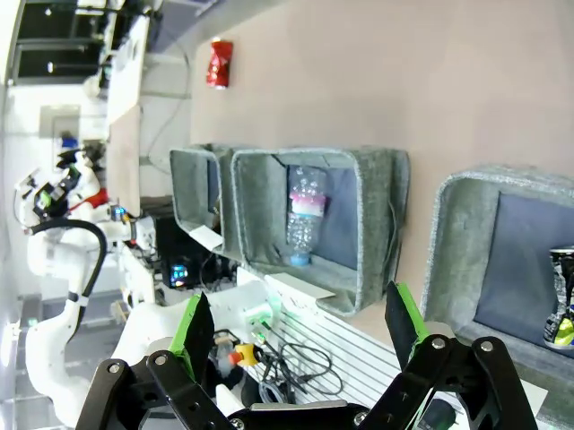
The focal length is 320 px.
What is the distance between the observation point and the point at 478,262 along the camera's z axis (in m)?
0.339

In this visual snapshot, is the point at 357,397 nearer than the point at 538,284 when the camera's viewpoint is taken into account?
No

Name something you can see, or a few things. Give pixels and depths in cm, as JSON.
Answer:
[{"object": "basket", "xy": [457, 233], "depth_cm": 32.8}]

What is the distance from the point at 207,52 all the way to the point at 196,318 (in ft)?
3.071

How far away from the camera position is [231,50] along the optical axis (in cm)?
74.4

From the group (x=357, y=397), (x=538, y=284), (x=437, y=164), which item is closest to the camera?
(x=538, y=284)

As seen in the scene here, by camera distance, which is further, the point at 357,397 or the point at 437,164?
the point at 357,397

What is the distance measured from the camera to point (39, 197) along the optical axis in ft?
1.937

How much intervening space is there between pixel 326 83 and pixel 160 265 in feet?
6.241

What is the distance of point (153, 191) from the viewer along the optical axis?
217.5 centimetres

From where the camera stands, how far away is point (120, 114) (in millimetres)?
1770

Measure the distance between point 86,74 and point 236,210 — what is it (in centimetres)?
537.7

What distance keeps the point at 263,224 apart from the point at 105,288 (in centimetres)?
489.1

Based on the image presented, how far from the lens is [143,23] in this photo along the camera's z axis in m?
1.405

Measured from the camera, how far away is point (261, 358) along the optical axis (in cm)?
99.1

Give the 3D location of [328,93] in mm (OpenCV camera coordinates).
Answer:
(70, -215, 522)

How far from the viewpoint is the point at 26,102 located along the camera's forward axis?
3.714m

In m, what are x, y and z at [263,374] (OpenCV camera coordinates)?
(-0.073, 0.471, 0.926)
